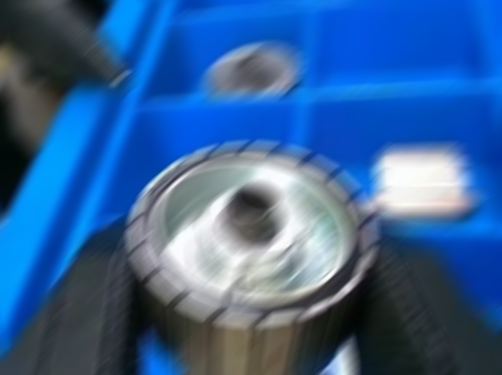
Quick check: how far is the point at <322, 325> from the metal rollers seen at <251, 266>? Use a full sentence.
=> The 3D distance between the point at <322, 325> and the metal rollers seen at <251, 266> comes to 0.5 inches.
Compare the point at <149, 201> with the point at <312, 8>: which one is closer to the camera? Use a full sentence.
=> Of the point at <149, 201> and the point at <312, 8>, the shallower in depth is the point at <149, 201>.
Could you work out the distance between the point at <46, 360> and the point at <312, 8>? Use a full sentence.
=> The vector from the point at <46, 360> to the point at <312, 8> has a length of 6.4 inches.
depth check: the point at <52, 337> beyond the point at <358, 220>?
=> No
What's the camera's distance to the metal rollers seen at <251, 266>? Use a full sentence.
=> The distance from the camera to the metal rollers seen at <251, 266> comes out to 3.1 inches.
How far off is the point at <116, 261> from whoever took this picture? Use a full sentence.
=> Seen from the camera, the point at <116, 261> lies at a depth of 3.1 inches.
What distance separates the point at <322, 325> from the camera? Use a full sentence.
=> The estimated depth of the point at <322, 325> from the camera is 3.1 inches.
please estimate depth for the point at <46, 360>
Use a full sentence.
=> From the look of it, the point at <46, 360> is 2.4 inches from the camera.
